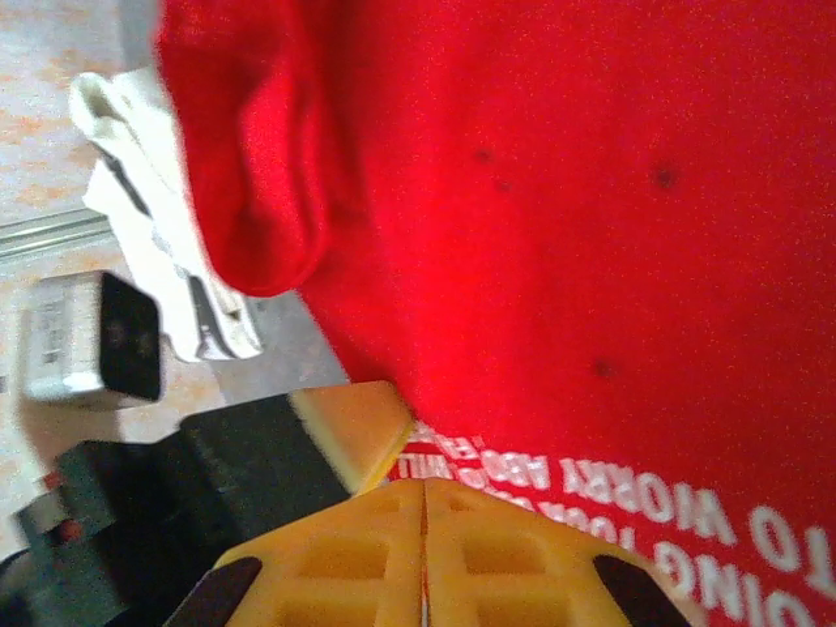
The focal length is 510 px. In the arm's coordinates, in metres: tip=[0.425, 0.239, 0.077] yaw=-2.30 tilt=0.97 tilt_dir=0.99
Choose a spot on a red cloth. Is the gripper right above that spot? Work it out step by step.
Red cloth: at (602, 375)
Spot straight below the gripper: (563, 418)
Error right in the picture ≈ 0.006 m
Error up in the picture ≈ 0.016 m
Picture right, in the arm's axes = (cos(yaw), sin(yaw)) = (cos(-2.30), sin(-2.30)) = (-0.666, -0.746)
Picture up, in the arm's axes = (-sin(yaw), cos(yaw)) = (0.746, -0.666)
Move = error right · picture right + error up · picture up = 0.006 · (-0.666, -0.746) + 0.016 · (0.746, -0.666) = (0.008, -0.015) m
Target = tip + move = (0.425, 0.239) + (0.008, -0.015) = (0.433, 0.224) m
Distance to move = √(0.008² + (-0.015)²) = 0.017 m
Lined up (within 0.02 m)? 0.017 < 0.02, so yes
